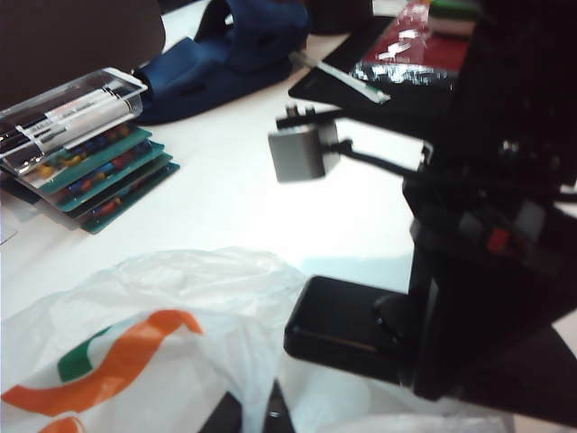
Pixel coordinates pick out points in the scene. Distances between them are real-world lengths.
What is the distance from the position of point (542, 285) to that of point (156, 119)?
53.7 centimetres

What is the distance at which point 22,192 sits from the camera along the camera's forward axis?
0.476 m

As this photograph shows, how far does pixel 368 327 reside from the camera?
0.650 ft

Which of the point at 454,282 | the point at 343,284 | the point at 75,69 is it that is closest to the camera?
the point at 454,282

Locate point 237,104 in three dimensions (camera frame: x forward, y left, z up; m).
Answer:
(0.595, 0.085, 0.165)

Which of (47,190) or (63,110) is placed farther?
(63,110)

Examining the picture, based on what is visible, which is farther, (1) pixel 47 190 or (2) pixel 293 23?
(2) pixel 293 23

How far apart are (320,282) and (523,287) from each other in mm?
117

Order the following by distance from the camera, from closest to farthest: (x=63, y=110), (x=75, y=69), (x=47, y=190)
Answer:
(x=47, y=190), (x=63, y=110), (x=75, y=69)

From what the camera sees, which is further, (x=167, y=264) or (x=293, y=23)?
(x=293, y=23)

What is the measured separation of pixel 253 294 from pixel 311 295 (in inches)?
4.65

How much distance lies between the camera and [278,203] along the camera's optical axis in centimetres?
42.7

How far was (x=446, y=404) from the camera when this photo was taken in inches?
9.98

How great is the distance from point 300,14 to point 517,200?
0.588 meters

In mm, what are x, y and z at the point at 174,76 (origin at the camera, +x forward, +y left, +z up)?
(561, 166, 193)

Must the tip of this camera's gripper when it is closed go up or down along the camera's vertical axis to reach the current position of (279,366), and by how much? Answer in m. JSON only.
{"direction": "down", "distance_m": 0.066}

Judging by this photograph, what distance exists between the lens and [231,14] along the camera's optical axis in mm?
589

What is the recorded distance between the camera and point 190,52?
0.573 m

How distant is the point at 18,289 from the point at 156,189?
0.162 metres

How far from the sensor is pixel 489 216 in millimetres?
129

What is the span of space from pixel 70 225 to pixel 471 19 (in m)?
0.635

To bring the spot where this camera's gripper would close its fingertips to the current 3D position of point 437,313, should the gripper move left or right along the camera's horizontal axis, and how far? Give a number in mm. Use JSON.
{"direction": "right", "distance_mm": 63}

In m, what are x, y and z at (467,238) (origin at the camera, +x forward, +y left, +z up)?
(0.129, -0.054, -0.007)

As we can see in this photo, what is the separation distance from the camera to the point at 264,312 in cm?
31.6

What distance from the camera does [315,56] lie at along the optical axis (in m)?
0.697

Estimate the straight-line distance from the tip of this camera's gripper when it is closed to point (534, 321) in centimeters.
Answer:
10.2

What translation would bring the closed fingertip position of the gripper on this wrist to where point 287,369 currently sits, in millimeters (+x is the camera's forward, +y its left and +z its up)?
(189, -3, -67)
